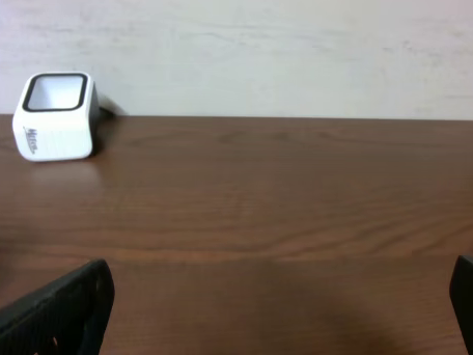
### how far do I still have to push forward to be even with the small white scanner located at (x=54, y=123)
33.2 cm or so.

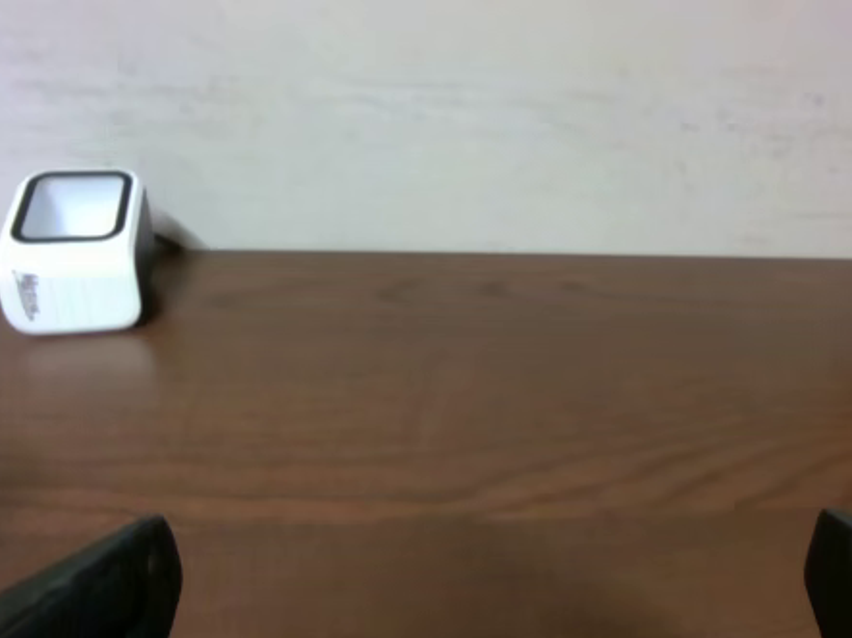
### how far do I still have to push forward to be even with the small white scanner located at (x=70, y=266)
33.1 cm or so.

